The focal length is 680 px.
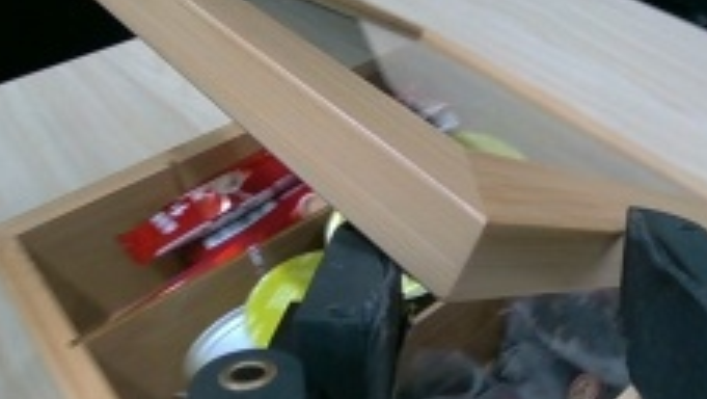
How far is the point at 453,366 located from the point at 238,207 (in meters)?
0.111

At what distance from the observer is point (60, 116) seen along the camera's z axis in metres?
0.483

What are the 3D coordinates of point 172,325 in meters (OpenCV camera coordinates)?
(-0.066, 0.047, 0.265)

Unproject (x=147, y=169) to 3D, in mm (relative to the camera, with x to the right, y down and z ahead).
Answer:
(-89, -13, 314)

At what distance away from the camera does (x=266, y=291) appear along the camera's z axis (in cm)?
24.8

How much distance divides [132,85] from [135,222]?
21.8 centimetres

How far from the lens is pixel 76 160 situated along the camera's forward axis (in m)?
0.446

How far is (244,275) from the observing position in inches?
10.76

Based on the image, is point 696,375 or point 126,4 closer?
point 696,375

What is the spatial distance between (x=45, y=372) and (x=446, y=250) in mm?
295

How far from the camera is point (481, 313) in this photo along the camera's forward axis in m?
0.264

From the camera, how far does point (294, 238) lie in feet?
0.911

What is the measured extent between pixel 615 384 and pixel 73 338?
0.187 meters

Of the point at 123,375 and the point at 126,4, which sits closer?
the point at 126,4

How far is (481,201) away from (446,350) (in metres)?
0.183

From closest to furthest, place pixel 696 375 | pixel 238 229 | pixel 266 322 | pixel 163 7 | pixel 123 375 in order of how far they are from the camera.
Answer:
pixel 696 375 < pixel 163 7 < pixel 266 322 < pixel 123 375 < pixel 238 229

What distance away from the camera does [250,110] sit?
4.62 inches

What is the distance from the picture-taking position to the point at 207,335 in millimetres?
264

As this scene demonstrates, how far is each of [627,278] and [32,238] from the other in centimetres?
26.3

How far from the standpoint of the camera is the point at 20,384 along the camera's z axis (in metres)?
0.326

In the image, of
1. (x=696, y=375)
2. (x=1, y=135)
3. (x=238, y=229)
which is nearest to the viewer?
(x=696, y=375)

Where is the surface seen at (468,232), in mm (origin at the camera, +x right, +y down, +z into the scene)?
(15, 4, 84)

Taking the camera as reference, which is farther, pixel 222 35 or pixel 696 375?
pixel 222 35
